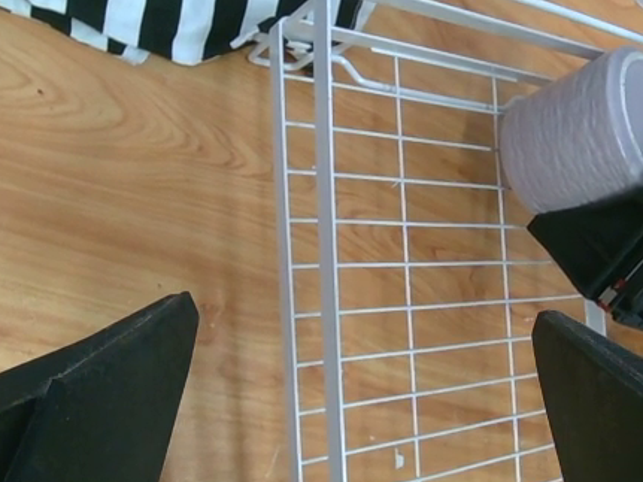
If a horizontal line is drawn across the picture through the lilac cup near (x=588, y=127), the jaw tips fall below it.
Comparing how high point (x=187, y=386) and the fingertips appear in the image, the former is lower.
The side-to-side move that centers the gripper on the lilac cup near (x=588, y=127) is 12.4 cm right.
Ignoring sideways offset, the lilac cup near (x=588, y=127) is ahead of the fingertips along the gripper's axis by 18.6 cm.
